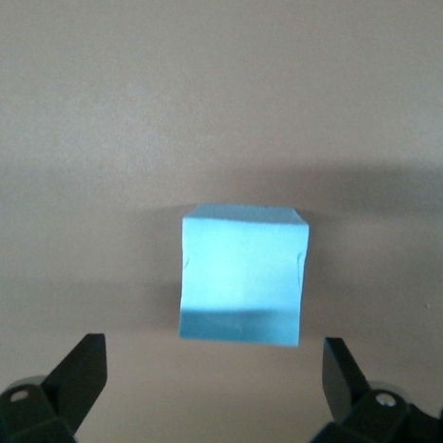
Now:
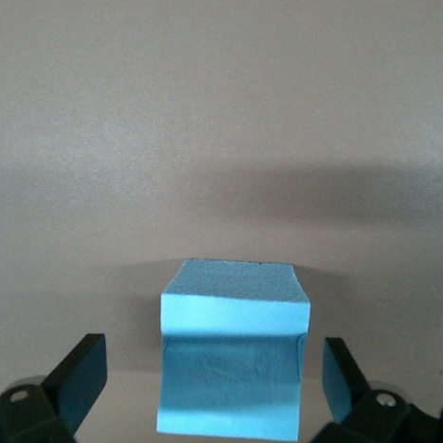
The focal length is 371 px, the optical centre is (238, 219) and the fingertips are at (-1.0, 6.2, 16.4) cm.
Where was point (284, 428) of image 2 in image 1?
[286, 334]
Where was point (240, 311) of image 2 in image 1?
[249, 233]
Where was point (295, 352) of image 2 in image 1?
[296, 268]
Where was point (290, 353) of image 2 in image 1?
[291, 269]
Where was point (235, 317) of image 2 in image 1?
[245, 238]
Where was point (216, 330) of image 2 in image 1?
[229, 249]
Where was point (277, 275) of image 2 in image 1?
[281, 212]
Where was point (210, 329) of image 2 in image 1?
[223, 248]
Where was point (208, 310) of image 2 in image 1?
[222, 231]
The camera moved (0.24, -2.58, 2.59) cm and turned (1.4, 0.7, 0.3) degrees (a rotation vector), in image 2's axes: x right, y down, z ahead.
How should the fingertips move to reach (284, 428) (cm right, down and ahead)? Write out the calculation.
In image 1: (286, 334)
Lens distortion: small
With the camera's turn undone = (286, 334) rotated by (-1.4, -0.7, -0.3) degrees = (282, 344)
Disparity in y = 344 - 428 = -84 px
Pixels from centre = 344 - 219 = 125 px
Depth = (focal length * move down - pixels from centre * move ahead) / disparity = (371 * (-2.58) - 125 * 2.59) / (-84) = (-957.18 - 323.75) / (-84) = -1280.93 / (-84) = 15.2 cm
Right of the camera = (x - centre x) * depth / focal length = (284 - 238) * 15.2 / 371 = 1.9 cm
Down from the camera = (y - centre y) * depth / focal length = (428 - 219) * 15.2 / 371 = 8.6 cm
Offset = (right, down, depth) - fingertips = (1.9, 8.6, 15.2) - (-1.0, 6.2, 16.4) = (2.9, 2.4, -1.2) cm
Between the fingers? no
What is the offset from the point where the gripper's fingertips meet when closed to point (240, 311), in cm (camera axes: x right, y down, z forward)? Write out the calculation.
In image 1: (249, 233)
Lens distortion: small
With the camera's turn undone = (249, 233) rotated by (-1.4, -0.7, -0.3) degrees = (245, 242)
Disparity in y = 242 - 311 = -69 px
Pixels from centre = 242 - 219 = 23 px
Depth = (focal length * move down - pixels from centre * move ahead) / disparity = (371 * (-2.58) - 23 * 2.59) / (-69) = (-957.18 - 59.57) / (-69) = -1016.75 / (-69) = 14.7 cm
Right of the camera = (x - centre x) * depth / focal length = (240 - 238) * 14.7 / 371 = 0.1 cm
Down from the camera = (y - centre y) * depth / focal length = (311 - 219) * 14.7 / 371 = 3.6 cm
Offset = (right, down, depth) - fingertips = (0.1, 3.6, 14.7) - (-1.0, 6.2, 16.4) = (1.1, -2.6, -1.7) cm
Between the fingers? no
